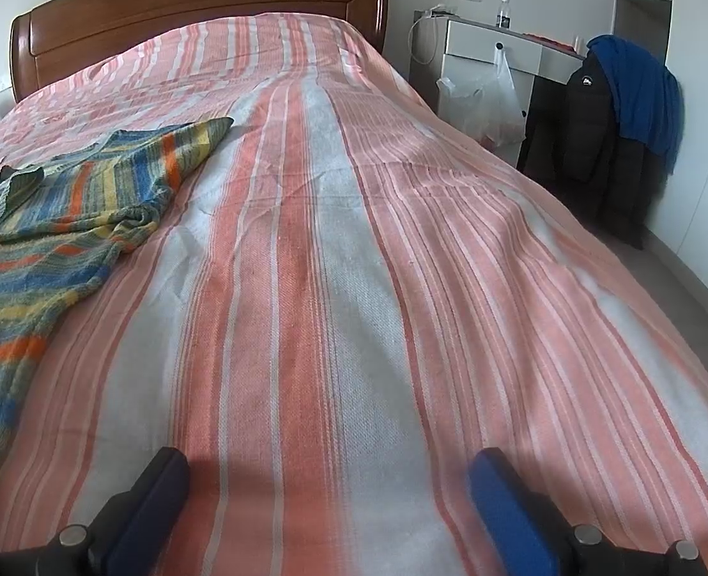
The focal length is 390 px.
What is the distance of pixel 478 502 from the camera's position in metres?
0.083

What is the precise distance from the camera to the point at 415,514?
82 mm

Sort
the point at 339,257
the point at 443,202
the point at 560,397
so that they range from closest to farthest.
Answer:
the point at 560,397 < the point at 339,257 < the point at 443,202

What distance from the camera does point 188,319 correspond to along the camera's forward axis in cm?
13.4

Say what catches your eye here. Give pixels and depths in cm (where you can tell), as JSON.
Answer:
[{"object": "wooden headboard", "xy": [195, 4]}, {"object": "white desk", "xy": [490, 43], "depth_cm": 124.7}]

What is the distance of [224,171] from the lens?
0.249 m

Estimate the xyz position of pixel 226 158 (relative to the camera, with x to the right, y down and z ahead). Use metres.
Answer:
(-0.090, -0.096, 0.265)

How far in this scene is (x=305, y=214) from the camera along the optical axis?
0.196 metres

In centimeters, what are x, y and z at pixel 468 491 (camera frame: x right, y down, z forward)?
(3.0, 5.0, 8.7)

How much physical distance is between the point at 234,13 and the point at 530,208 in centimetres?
168.5

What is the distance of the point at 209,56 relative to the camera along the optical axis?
1142 millimetres

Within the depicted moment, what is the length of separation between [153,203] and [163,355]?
0.131 meters

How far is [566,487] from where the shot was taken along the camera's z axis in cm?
8.8

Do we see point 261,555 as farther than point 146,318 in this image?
No

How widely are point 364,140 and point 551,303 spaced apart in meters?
0.208

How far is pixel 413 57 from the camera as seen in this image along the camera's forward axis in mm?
1607

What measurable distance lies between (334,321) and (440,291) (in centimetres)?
4.2

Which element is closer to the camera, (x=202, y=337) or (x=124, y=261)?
(x=202, y=337)
